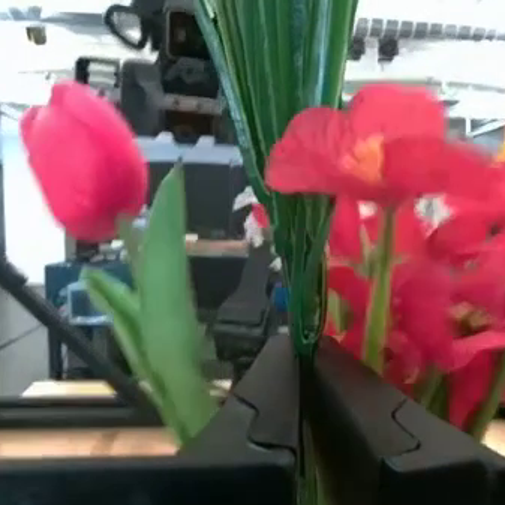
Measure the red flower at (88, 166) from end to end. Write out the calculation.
Real span ≈ 4.2 cm
Edges: (53, 87), (115, 224)
Apparent span = sqrt((115 - 53)^2 + (224 - 87)^2) = 150 px
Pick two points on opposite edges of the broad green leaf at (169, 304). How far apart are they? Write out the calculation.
Real span ≈ 1.3 cm
Edges: (142, 308), (192, 301)
Apparent span = sqrt((192 - 142)^2 + (308 - 301)^2) = 50 px
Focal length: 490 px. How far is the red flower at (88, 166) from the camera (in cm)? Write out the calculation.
Depth = focal length * real span / apparent span = 490 * 4.2 / 150 = 13.7 cm
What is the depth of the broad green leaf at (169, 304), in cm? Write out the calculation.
Depth = focal length * real span / apparent span = 490 * 1.3 / 50 = 12.7 cm
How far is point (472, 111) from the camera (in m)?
4.774
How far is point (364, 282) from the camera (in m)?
0.113
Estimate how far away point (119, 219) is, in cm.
13.6
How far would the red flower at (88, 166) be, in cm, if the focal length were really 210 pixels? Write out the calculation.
Depth = focal length * real span / apparent span = 210 * 4.2 / 150 = 5.9 cm
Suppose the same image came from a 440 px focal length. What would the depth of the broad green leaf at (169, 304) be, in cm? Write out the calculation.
Depth = focal length * real span / apparent span = 440 * 1.3 / 50 = 11.4 cm
